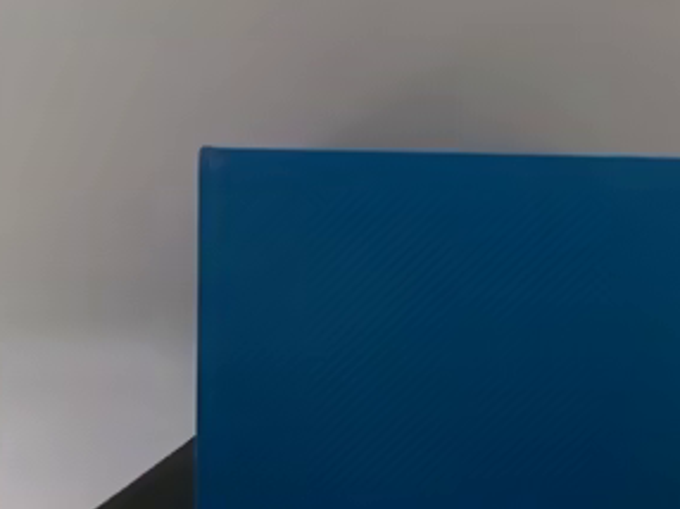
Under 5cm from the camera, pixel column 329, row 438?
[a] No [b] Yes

a

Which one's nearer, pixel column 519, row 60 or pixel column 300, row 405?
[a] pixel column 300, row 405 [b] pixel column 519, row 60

a

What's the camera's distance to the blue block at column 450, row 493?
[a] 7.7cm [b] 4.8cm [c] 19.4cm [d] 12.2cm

a

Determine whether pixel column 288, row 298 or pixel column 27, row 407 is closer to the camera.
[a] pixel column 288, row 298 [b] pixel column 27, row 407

a

